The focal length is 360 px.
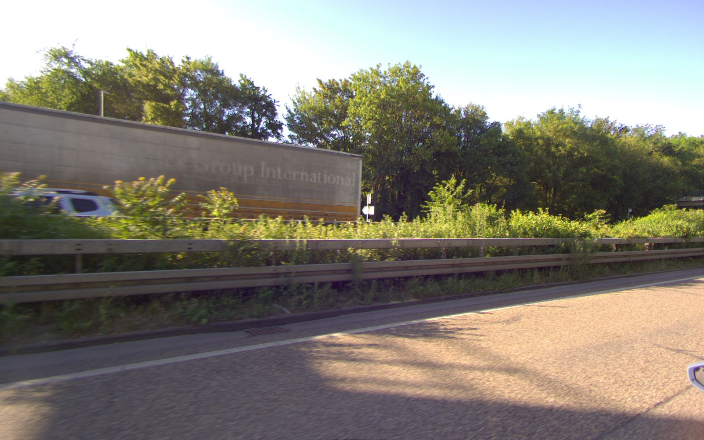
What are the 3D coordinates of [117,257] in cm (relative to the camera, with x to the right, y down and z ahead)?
(-357, 50, 543)

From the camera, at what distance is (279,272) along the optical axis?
5.95 metres

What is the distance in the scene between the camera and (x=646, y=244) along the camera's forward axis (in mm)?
14491

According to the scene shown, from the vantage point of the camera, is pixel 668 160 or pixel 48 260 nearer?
pixel 48 260

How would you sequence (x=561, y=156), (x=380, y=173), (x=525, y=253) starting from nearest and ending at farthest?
1. (x=525, y=253)
2. (x=380, y=173)
3. (x=561, y=156)

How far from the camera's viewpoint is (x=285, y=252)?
6500 millimetres

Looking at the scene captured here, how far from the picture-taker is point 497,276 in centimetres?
858

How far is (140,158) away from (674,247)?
792 inches

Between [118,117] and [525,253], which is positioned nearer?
[525,253]

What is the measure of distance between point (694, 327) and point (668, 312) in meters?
1.04

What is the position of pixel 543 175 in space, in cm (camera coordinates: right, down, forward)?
(2184, -525, 4182)

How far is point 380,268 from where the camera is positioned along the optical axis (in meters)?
6.98

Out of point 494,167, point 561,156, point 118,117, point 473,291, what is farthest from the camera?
point 561,156

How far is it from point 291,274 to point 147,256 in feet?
7.13

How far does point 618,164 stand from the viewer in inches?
1877

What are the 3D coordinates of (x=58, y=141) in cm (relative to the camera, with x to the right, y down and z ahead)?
(-859, -227, 1046)

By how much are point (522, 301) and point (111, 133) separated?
40.1ft

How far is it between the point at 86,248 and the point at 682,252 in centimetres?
1981

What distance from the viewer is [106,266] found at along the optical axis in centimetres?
500

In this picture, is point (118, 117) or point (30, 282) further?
point (118, 117)

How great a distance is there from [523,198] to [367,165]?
3380cm

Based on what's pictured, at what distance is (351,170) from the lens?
51.5 feet

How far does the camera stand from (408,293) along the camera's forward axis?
6.99 meters
